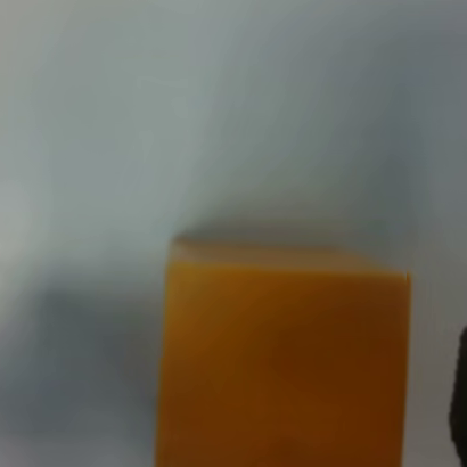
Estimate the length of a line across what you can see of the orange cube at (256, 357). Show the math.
Physical size ≈ 3.8 cm
Edge pixels: (162, 352), (406, 366)
Size in pixels = sqrt((406 - 162)^2 + (366 - 352)^2) = 244 px
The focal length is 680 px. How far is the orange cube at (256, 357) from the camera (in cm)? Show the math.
Distance = focal length * physical size / size in pixels = 680 * 3.8 / 244 = 10.6 cm
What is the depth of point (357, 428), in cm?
10.6
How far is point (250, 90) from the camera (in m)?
0.146
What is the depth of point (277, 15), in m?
0.147
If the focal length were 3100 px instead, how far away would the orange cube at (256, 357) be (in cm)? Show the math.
Distance = focal length * physical size / size in pixels = 3100 * 3.8 / 244 = 48.3 cm
